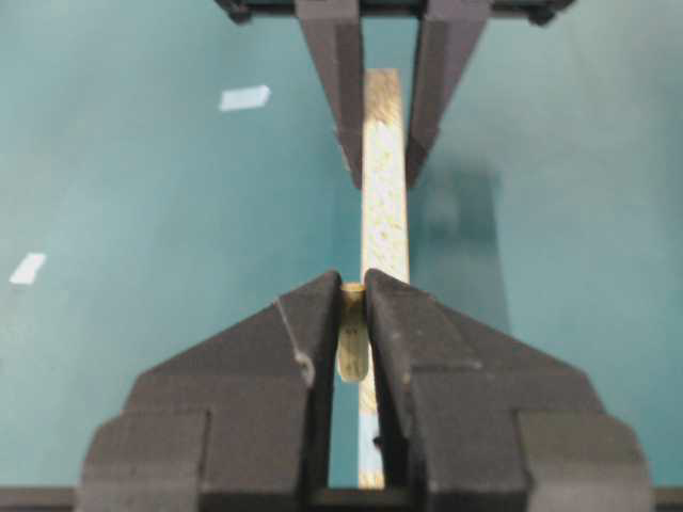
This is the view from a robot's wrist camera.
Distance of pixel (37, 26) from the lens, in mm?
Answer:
478
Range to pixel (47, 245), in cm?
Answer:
35.3
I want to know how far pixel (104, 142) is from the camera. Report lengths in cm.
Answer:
39.9
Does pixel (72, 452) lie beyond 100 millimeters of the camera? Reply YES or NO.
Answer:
YES
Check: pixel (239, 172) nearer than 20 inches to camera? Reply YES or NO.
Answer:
YES
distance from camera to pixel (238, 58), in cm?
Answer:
43.4
